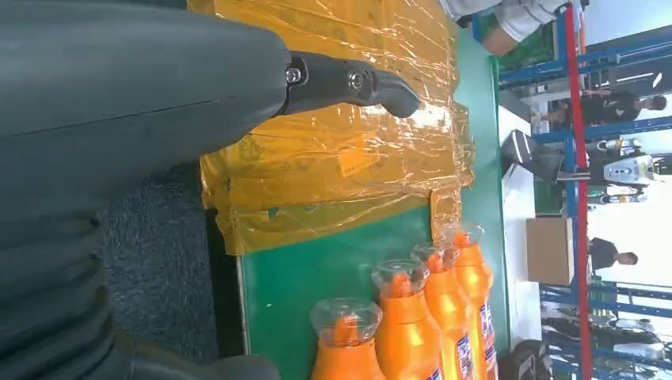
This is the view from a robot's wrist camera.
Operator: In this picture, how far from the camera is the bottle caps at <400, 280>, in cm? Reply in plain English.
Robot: The bottle caps at <400, 280> is at a depth of 35.0 cm.
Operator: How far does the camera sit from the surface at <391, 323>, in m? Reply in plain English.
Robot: From where the picture was taken, the surface at <391, 323> is about 0.349 m away.
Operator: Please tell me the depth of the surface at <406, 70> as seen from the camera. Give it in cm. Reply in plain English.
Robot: The distance from the camera to the surface at <406, 70> is 45.2 cm.
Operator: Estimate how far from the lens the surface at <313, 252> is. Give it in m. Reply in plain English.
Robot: Looking through the camera, the surface at <313, 252> is about 0.311 m away.
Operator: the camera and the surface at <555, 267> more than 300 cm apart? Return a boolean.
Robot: false
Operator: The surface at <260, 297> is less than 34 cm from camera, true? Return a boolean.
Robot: true
